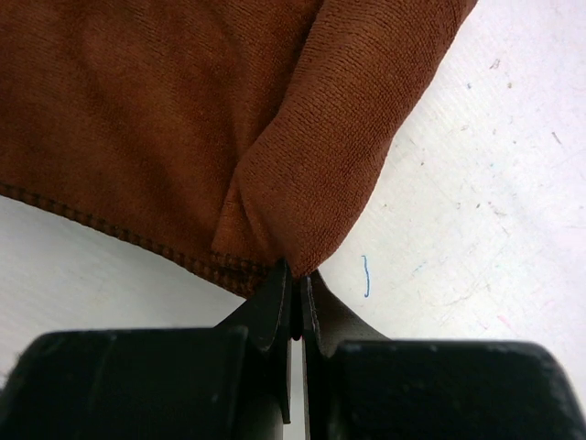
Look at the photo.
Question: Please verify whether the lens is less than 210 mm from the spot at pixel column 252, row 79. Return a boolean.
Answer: true

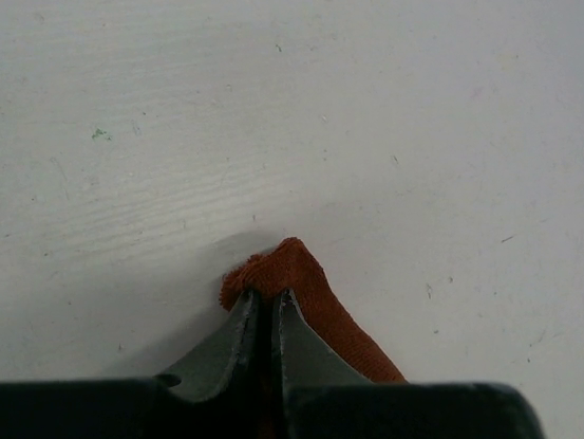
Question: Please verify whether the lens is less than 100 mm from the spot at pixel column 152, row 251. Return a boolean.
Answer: false

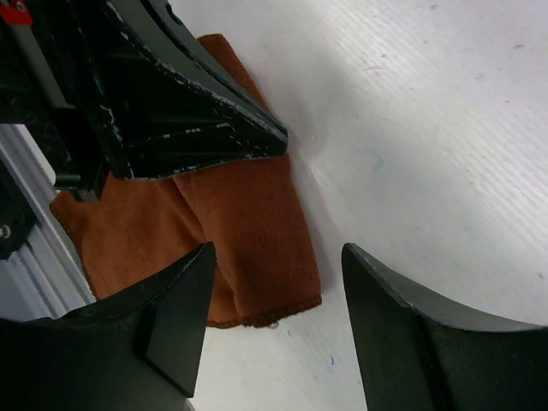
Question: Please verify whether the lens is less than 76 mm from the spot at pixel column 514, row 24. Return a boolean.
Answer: false

